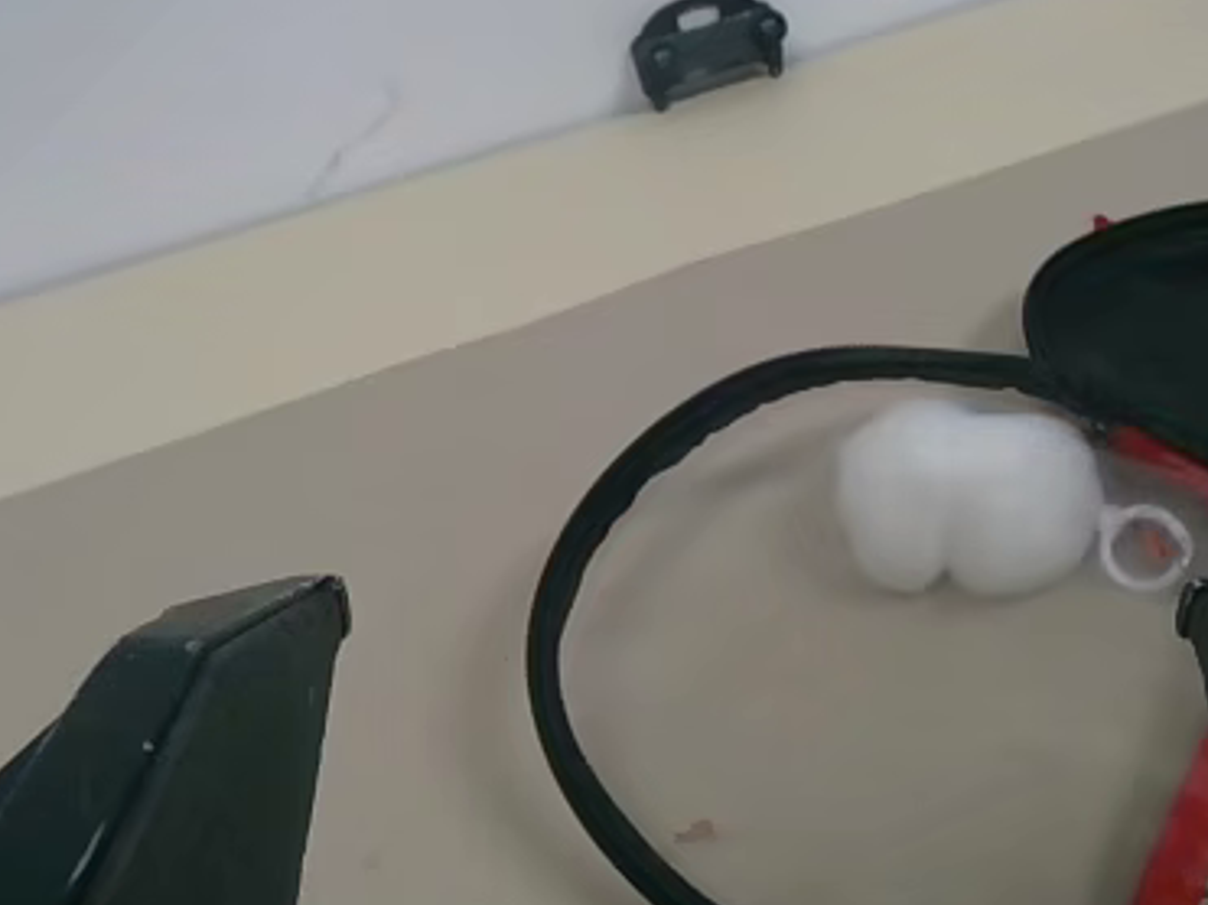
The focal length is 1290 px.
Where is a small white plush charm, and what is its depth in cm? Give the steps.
Position in the image: (958, 489)
Edges: (1014, 415), (1014, 594)
Span in the image = 594 - 415 = 179 px
Real span ~ 4.4 cm
Distance = focal length * real span / span in the image = 1290 * 4.4 / 179 = 31.7 cm
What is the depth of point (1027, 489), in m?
0.310
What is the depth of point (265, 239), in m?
0.657
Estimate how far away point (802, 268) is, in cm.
48.3
